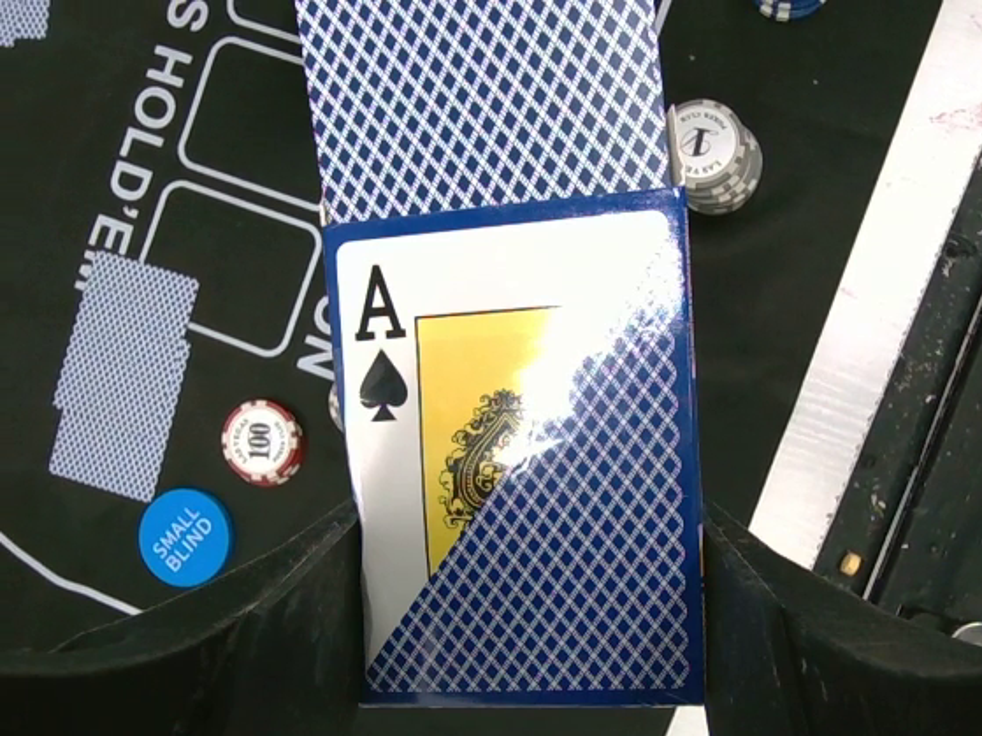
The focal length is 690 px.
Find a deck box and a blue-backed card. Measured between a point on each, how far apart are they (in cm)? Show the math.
Deck box: at (580, 580), depth ~ 12.0 cm
Blue-backed card: at (483, 97), depth ~ 11.6 cm
Gap in the image plane ~ 8.4 cm
Depth gap = 12.0 - 11.6 = 0.4 cm
Total distance = sqrt(gap in the image plane**2 + depth gap**2) = sqrt(8.4**2 + 0.4**2) = 8.4 cm
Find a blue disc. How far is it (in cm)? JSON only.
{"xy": [183, 534], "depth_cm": 35.5}
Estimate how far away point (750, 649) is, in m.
0.09
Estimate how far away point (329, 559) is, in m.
0.11
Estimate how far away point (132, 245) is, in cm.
36.2
